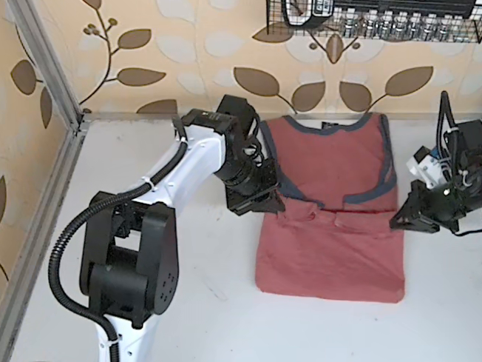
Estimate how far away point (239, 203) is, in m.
0.893
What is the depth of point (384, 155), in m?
1.155
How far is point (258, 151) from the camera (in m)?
0.896
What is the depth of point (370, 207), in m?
1.058
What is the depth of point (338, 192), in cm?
108.8
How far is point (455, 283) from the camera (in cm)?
96.8
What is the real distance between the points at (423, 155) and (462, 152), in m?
0.125
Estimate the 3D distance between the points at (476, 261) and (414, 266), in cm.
11.5
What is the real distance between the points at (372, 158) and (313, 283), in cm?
32.0
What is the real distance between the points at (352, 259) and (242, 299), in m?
0.209
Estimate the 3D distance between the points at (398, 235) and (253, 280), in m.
0.268
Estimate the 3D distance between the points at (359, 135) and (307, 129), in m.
0.115
